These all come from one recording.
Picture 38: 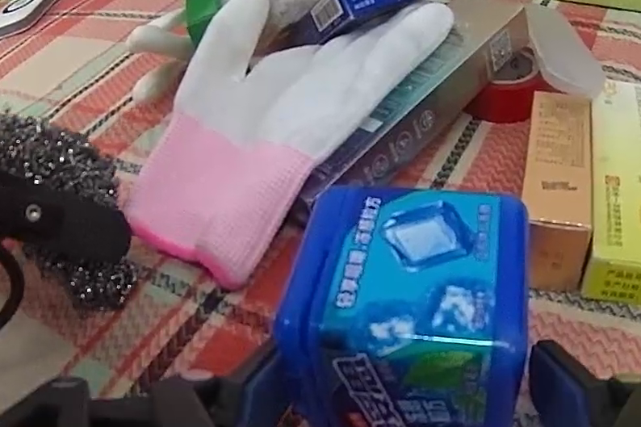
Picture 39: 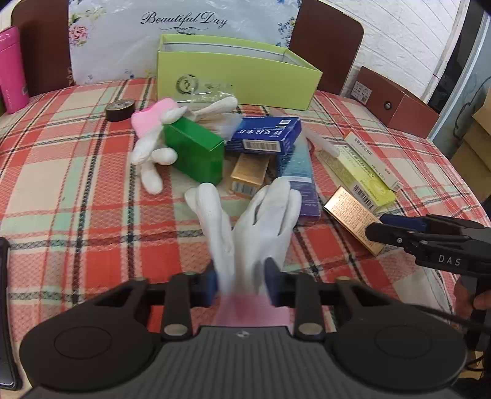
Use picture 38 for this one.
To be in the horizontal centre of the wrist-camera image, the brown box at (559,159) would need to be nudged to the left.
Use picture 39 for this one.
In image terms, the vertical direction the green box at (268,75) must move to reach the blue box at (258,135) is down.
